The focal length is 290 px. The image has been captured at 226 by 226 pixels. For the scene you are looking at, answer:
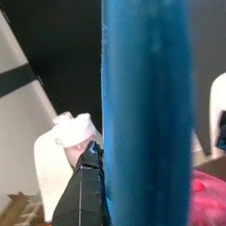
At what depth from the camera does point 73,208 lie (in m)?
0.073

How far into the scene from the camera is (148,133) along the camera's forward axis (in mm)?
46

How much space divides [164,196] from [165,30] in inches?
1.04

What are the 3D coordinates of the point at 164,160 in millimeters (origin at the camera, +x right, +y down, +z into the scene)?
(8, 8, 46)

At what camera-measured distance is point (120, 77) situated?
0.048 m

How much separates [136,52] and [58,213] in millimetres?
50

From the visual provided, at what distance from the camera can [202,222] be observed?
14.62 inches

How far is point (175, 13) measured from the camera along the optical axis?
4.4cm

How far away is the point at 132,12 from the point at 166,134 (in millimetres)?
20

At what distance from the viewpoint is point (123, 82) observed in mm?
47

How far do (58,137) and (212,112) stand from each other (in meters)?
0.643

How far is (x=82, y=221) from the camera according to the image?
0.069m

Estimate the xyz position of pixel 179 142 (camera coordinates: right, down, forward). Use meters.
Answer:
(0.010, 0.005, 0.046)

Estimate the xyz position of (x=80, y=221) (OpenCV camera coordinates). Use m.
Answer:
(-0.008, 0.026, 0.069)

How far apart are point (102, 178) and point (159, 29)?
5.2 cm

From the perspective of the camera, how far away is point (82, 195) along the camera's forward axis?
76 millimetres

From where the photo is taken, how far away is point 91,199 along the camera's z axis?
75 mm
